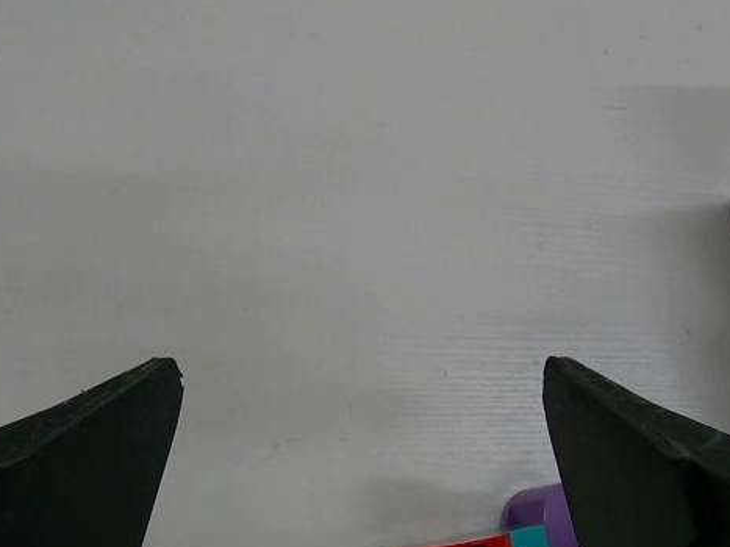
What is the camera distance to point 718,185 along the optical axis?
0.365 meters

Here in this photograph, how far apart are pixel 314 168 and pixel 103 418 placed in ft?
0.838

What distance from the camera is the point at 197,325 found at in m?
0.310

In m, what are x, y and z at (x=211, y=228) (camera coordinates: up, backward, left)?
(0.024, -0.332, 0.082)

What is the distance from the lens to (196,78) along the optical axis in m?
0.370

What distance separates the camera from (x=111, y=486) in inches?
4.47

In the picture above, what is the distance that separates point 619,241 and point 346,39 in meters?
0.207

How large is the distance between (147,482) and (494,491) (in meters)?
0.199

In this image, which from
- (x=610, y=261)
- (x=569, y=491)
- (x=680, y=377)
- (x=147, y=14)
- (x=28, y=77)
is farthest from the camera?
(x=147, y=14)

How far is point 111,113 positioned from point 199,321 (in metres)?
0.138

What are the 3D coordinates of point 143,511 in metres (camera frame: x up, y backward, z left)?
(-0.051, -0.128, 0.047)

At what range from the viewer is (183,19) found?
15.23 inches

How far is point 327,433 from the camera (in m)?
0.293

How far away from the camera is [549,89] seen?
38.5cm

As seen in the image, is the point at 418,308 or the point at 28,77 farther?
the point at 28,77

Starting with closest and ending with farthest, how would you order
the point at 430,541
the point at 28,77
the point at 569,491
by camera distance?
the point at 569,491 < the point at 430,541 < the point at 28,77

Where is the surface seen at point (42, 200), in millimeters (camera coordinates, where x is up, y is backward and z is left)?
(39, -332, 172)

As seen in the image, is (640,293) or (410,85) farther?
(410,85)

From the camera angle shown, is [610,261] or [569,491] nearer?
[569,491]

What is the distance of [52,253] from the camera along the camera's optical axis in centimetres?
32.0

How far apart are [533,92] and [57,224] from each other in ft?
0.942

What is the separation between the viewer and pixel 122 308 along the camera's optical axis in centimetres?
31.1

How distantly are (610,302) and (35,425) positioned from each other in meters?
0.298
